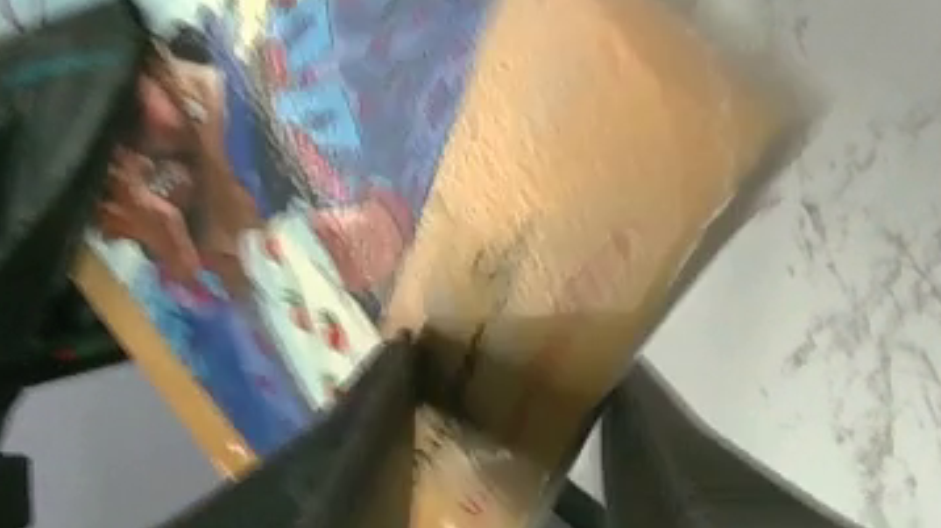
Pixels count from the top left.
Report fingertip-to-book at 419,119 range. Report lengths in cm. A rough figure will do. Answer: 4
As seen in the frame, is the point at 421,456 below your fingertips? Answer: yes
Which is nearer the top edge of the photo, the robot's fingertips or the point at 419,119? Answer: the point at 419,119
